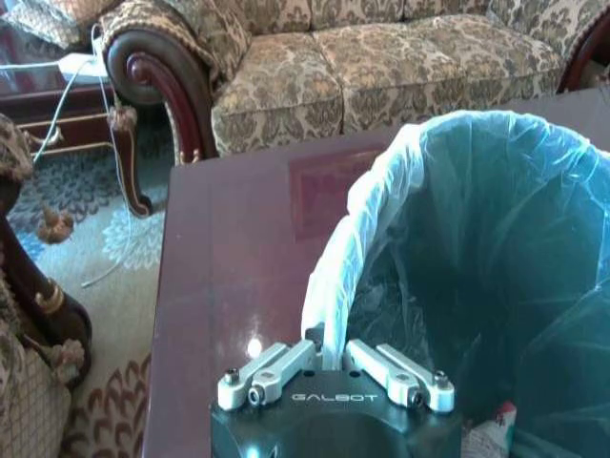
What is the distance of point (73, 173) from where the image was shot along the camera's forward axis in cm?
167.3

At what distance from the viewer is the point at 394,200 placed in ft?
0.837

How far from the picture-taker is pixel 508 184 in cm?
27.6

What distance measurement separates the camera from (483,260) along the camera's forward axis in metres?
0.316

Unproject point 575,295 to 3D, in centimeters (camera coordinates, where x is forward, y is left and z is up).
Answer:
(26.6, -22.8, -4.2)

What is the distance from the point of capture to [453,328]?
351mm

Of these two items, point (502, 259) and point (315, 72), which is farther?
point (315, 72)

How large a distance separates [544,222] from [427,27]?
164.3 cm

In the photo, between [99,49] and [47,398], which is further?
[99,49]

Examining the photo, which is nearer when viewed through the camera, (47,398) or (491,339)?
(491,339)

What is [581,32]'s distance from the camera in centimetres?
137.7

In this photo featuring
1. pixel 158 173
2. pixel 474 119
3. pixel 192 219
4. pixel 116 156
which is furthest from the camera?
pixel 158 173

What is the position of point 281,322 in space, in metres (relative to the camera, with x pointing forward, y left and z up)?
(0.542, 0.051, -0.121)

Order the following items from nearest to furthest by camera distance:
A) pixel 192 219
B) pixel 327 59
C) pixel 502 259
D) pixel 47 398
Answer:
1. pixel 502 259
2. pixel 192 219
3. pixel 47 398
4. pixel 327 59

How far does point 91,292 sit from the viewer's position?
4.127 feet

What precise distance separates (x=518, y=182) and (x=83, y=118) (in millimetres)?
1447

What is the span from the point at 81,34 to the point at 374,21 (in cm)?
138.0

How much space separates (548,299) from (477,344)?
0.084 m

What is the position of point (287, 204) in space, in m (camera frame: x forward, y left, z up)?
(0.736, 0.055, 0.046)

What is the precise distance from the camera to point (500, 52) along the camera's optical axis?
4.638ft

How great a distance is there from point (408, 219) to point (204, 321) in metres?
0.406

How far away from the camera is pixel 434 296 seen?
1.117ft

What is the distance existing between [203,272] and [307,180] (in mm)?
309
